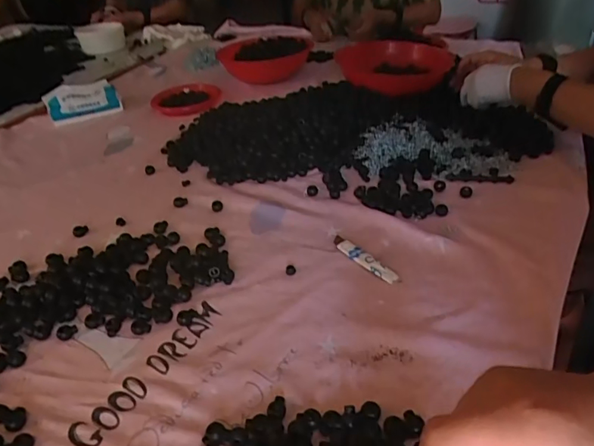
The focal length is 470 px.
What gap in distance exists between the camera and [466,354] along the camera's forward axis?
47.0cm

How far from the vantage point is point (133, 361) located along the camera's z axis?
19.95 inches

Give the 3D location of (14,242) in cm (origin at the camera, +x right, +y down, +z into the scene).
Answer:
(-41.3, 2.9, 68.9)

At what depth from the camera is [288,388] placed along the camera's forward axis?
1.512 ft

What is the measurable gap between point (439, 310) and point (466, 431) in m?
0.307

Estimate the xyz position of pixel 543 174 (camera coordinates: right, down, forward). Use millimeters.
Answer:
(374, -74, 714)

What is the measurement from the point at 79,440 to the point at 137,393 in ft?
0.210

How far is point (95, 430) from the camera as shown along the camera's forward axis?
0.444 meters

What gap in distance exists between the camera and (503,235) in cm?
60.9

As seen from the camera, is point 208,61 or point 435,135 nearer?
point 435,135

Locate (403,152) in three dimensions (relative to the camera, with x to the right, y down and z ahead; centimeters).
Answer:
(17.2, -11.3, 75.8)

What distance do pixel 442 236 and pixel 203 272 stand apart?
31.2 cm

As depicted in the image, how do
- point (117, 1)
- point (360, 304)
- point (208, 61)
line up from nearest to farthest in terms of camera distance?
1. point (360, 304)
2. point (208, 61)
3. point (117, 1)

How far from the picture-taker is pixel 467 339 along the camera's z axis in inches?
19.22

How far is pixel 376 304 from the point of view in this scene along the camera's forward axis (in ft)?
1.778

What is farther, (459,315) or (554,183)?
(554,183)

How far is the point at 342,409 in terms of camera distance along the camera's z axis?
1.426 feet

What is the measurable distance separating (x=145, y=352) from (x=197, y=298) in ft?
0.293

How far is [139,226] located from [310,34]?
951 millimetres

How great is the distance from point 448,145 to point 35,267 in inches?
25.18

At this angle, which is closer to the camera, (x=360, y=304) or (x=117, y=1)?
(x=360, y=304)

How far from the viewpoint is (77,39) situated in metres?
1.468

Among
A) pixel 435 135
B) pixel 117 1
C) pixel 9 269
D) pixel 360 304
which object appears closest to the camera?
pixel 360 304
